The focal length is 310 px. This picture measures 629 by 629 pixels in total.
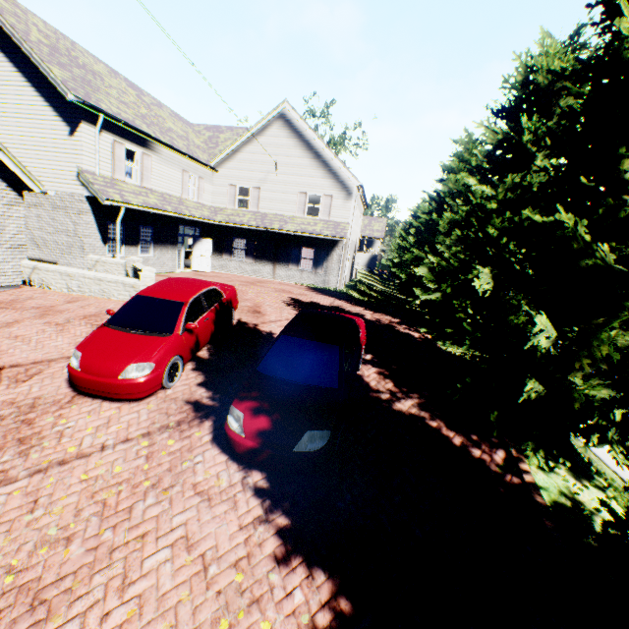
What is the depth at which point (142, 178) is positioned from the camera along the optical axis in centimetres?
1567

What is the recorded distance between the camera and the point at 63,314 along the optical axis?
358 inches

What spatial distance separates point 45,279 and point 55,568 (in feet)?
35.0

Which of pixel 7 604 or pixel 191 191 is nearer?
pixel 7 604

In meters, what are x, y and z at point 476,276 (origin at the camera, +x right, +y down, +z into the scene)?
(5.75, -1.35, 11.19)

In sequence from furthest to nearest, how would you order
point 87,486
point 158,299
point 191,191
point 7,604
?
point 191,191
point 158,299
point 87,486
point 7,604

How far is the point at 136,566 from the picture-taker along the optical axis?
3.69 meters

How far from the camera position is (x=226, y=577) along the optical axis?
12.1ft

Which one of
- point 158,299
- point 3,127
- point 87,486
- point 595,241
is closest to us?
point 87,486

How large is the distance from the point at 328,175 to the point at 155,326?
55.7 ft

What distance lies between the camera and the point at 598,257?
5184 mm

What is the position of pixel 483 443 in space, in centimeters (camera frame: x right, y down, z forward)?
(335, 257, 624)

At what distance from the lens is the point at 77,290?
1084cm

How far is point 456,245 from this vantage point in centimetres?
1655

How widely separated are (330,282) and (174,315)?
1530cm

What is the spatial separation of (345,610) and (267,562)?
1021 mm

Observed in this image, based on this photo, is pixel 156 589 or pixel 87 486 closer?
pixel 156 589

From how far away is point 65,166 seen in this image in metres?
12.9

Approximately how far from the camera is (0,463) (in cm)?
477

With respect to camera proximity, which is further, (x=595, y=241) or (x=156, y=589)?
(x=595, y=241)

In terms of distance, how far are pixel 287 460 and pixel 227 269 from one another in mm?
19981

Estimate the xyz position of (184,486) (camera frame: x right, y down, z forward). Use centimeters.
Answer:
(-196, 258, 473)

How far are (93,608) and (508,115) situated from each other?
1506 cm
